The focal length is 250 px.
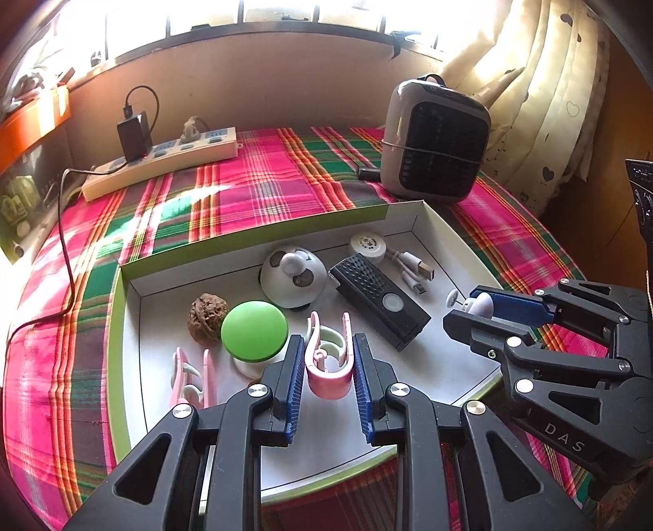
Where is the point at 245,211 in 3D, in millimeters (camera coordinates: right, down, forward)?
(-76, -62, 221)

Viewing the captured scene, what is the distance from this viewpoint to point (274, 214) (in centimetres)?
22.1

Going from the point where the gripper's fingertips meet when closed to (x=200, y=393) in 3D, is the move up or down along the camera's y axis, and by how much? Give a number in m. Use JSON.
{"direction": "down", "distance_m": 0.023}

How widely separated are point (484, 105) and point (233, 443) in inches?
23.37

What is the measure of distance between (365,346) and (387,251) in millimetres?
104

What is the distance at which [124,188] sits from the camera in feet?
0.821

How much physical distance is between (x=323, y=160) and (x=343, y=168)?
34 millimetres

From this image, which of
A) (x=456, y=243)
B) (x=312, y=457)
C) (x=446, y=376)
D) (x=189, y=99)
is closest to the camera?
(x=312, y=457)

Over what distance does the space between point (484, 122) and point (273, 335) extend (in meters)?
0.272

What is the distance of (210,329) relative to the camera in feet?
0.402

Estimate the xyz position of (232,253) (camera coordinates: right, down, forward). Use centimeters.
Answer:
(-6.3, -1.6, 15.9)

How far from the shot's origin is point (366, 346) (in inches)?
4.17

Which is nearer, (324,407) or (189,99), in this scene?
(324,407)

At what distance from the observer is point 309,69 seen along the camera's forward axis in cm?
35.3

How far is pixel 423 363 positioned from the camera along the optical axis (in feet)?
0.470

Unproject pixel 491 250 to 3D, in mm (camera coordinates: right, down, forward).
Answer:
(174, -28, 224)

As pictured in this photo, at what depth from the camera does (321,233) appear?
17.9 cm

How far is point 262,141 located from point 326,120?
0.177 meters

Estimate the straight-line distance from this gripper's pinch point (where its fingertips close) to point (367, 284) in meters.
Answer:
0.044

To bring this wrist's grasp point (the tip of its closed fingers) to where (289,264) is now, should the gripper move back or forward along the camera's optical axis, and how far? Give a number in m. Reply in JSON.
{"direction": "forward", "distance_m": 0.019}

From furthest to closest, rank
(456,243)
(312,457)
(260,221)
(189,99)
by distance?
(189,99)
(260,221)
(456,243)
(312,457)

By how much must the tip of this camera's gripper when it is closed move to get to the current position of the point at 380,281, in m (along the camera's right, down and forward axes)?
(0.033, -0.032, 0.021)

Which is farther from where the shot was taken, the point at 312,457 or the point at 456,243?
the point at 456,243

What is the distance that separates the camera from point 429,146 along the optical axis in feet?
0.681

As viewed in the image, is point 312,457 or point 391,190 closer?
point 312,457

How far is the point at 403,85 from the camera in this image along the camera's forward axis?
180mm

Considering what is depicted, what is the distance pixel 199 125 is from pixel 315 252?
12.39 inches
